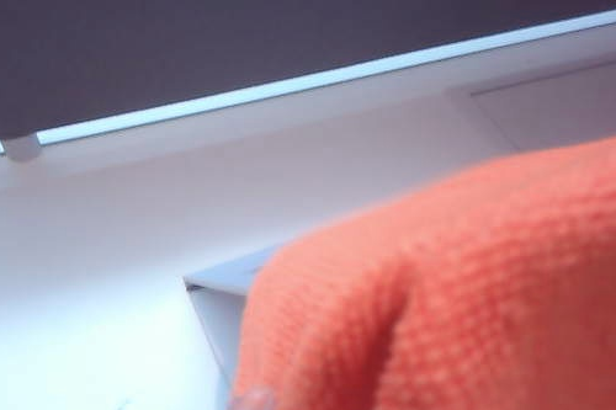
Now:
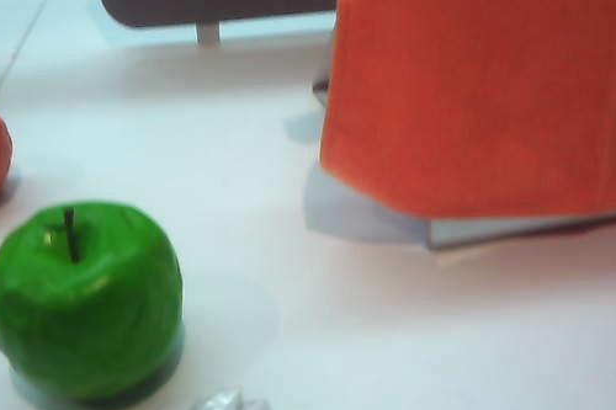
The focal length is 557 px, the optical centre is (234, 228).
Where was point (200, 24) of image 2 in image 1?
[2, 136]
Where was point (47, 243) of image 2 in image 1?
out of view
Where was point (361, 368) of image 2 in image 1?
out of view
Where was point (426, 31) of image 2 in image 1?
out of view
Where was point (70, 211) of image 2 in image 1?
out of view
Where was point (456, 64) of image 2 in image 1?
out of view
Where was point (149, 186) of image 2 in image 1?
out of view
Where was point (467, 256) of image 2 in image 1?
out of view
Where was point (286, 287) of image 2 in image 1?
out of view
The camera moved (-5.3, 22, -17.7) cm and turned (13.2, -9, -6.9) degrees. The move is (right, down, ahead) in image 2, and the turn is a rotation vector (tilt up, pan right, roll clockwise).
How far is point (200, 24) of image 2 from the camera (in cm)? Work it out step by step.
Match in image 1: (2, 136)
Lens distortion: small
With the camera's turn undone = (2, 136) rotated by (-13.2, 9, 6.9) degrees = (106, 246)
Disparity in y = 246 - 24 = 222 px
Pixels from centre = 246 - 228 = 18 px
Depth = (focal length × move down - pixels from centre × move ahead) / disparity = (557 × 22 - 18 × (-17.7)) / 222 = (12254 - (-318.6)) / 222 = 12572.6 / 222 = 56.6 cm
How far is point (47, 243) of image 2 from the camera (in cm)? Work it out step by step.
Match in image 1: out of view, so can't triangulate
Depth ≈ 22.8 cm
